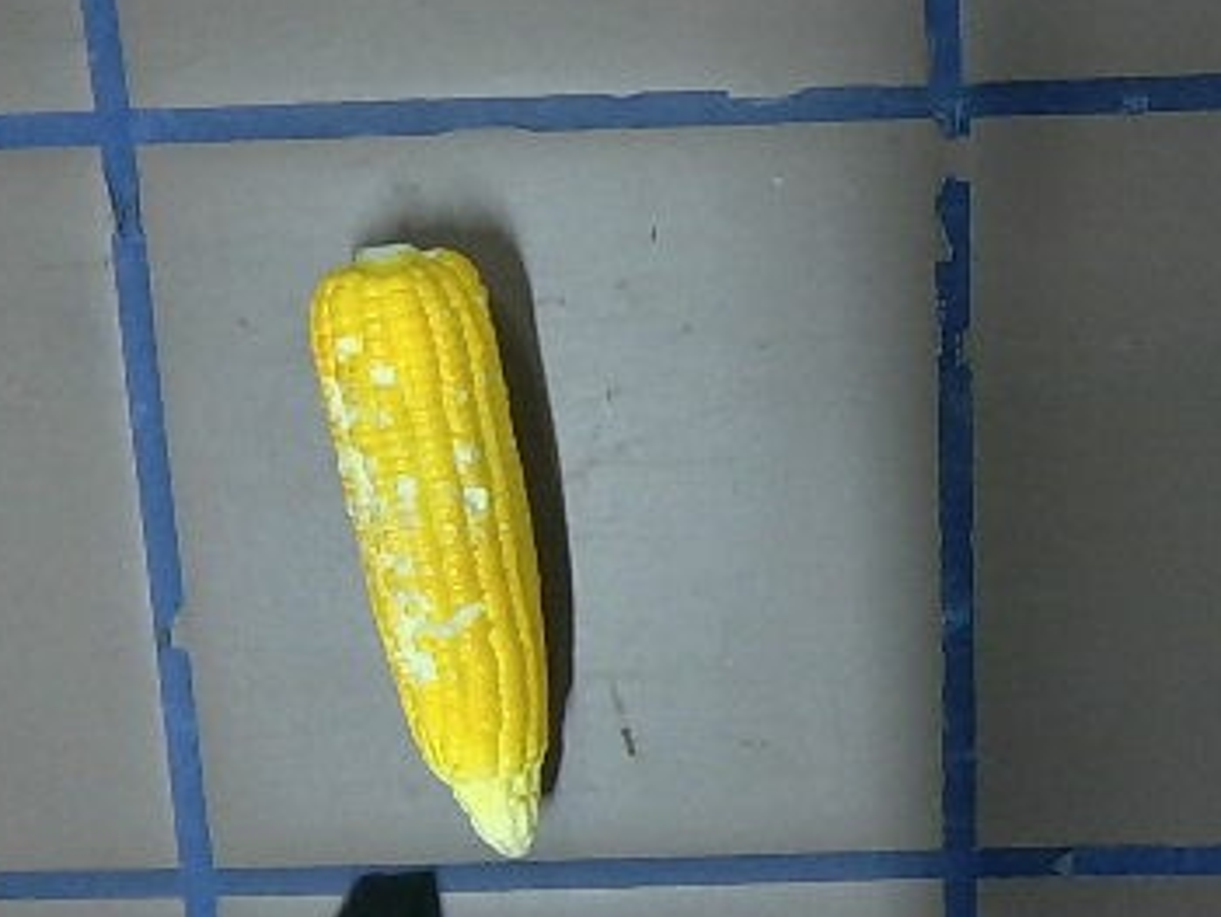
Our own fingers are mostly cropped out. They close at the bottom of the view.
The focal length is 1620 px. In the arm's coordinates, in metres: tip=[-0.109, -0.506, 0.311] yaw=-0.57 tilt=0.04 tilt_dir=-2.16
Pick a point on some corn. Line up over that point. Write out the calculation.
Corn: at (395, 319)
Where the gripper would land: (848, 353)
Error right in the picture ≈ -0.120 m
Error up in the picture ≈ 0.020 m
Picture right, in the arm's axes = (cos(yaw), sin(yaw)) = (cos(-0.57), sin(-0.57)) = (0.842, -0.540)
Picture up, in the arm's axes = (-sin(yaw), cos(yaw)) = (0.540, 0.842)
Move = error right × picture right + error up × picture up = -0.120 × (0.842, -0.540) + 0.020 × (0.540, 0.842) = (-0.090, 0.082) m
Target = tip + move = (-0.109, -0.506) + (-0.090, 0.082) = (-0.199, -0.424) m
Length of the move = √((-0.090)² + 0.082²) = 0.122 m
Already lined up (within 0.02 m)? 0.122 ≥ 0.02, so no
